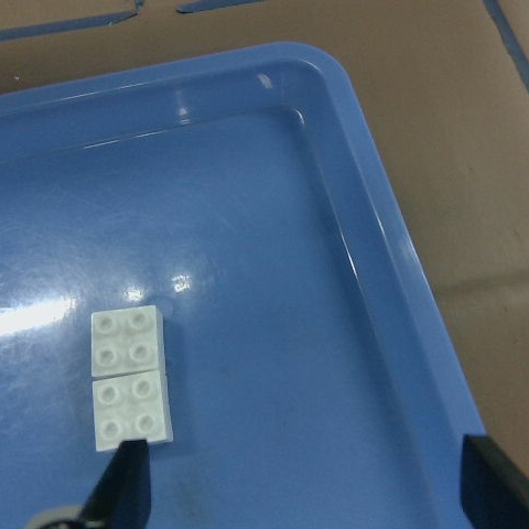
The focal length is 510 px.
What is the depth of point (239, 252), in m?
0.318
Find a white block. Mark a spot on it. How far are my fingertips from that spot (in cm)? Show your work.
Where the fingertips would meet: at (303, 452), depth ~ 16.0 cm
White block: at (131, 402), depth ~ 26.5 cm
Forward = object depth - fingertip depth = 26.5 - 16.0 = 10.5 cm
Right of the fingertips ~ -8.2 cm
Down from the fingertips ~ 1.4 cm
Total distance = sqrt(forward**2 + right**2 + down**2) = sqrt(10.5**2 + (-8.2)**2 + 1.4**2) = 13.4 cm
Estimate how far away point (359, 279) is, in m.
0.295
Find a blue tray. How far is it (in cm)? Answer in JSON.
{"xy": [212, 187], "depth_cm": 33.4}
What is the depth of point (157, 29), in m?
0.384
